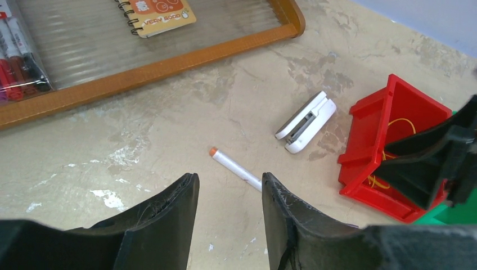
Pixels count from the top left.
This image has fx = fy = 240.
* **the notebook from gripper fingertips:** 263 mm.
